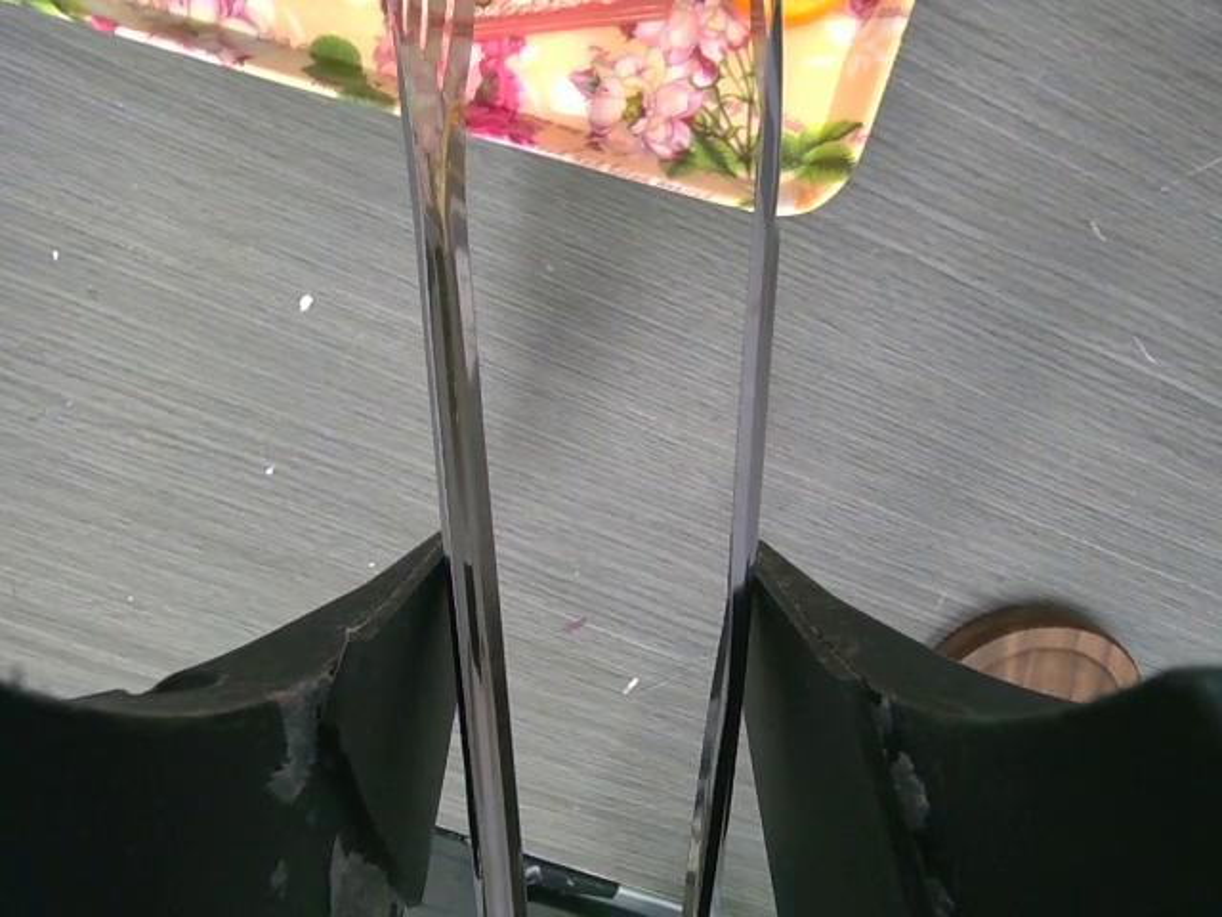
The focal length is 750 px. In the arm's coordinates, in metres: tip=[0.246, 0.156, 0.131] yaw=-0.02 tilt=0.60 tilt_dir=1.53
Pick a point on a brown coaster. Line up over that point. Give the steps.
Brown coaster: at (1041, 648)
Where the gripper would land: (601, 417)
Error right in the image ~ 0.166 m
Error up in the image ~ -0.086 m
Image right, in the arm's axes = (cos(yaw), sin(yaw)) = (cos(-0.02), sin(-0.02)) = (1.000, -0.020)
Image up, in the arm's axes = (-sin(yaw), cos(yaw)) = (0.020, 1.000)
Move = error right * image right + error up * image up = 0.166 * (1.000, -0.020) + (-0.086) * (0.020, 1.000) = (0.164, -0.089) m
New position = tip + move = (0.246, 0.156) + (0.164, -0.089) = (0.410, 0.067) m
Distance to move = sqrt(0.164**2 + (-0.089)**2) = 0.187 m
Lined up before moving (within 0.02 m)? 0.187 >= 0.02, so no
